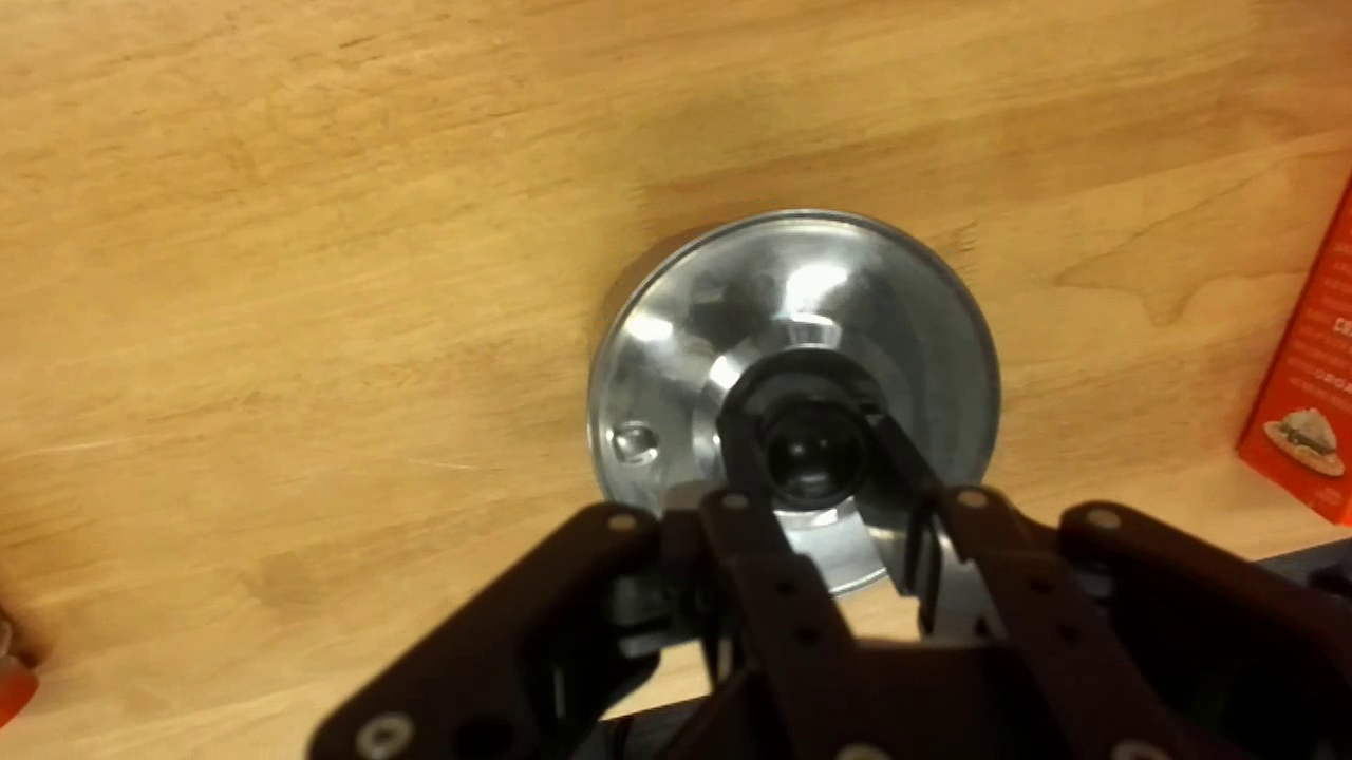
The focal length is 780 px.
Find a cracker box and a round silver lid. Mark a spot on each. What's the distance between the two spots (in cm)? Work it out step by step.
Cracker box: at (1297, 431), depth ≈ 34.4 cm
Round silver lid: at (790, 281), depth ≈ 17.5 cm
Gap in the image plane ≈ 25.3 cm
Depth gap = 34.4 − 17.5 = 16.9 cm
Total distance = √(gap in the image plane² + depth gap²) = √(25.3² + 16.9²) = 30.4 cm
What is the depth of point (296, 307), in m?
0.30
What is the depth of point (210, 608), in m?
0.36
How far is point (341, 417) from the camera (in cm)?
32.3
